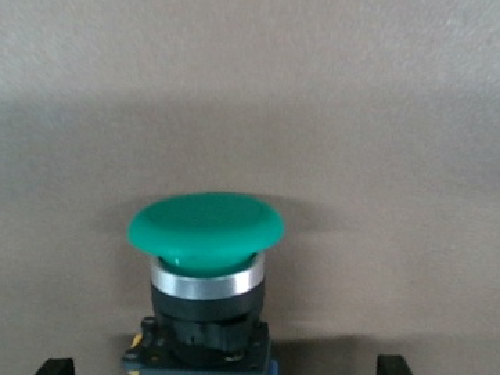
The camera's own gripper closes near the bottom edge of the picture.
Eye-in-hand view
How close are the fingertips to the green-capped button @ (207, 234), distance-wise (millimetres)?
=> About 58 mm.
